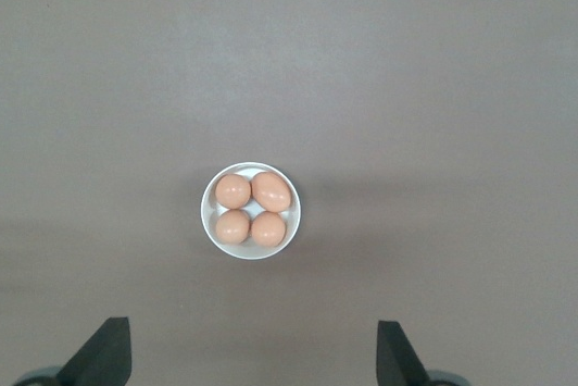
Operator: Tell me the coordinates of the brown egg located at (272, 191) in the camera's frame of reference, where the axes are x forward, y left, z up, in meters.
Robot: [0.501, 0.016, -0.017]
